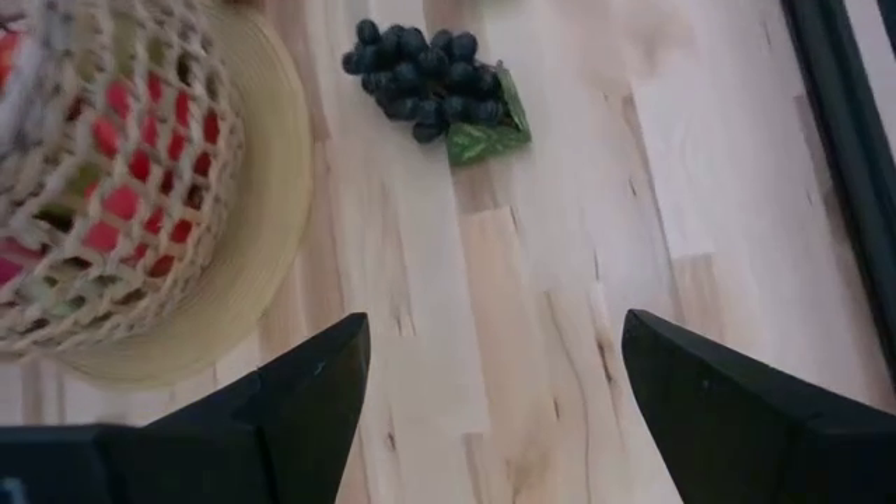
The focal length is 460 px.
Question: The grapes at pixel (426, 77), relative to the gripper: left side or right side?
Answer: left

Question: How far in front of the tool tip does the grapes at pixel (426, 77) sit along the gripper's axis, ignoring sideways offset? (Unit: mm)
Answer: ~222 mm

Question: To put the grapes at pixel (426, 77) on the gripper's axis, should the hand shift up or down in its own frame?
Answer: up

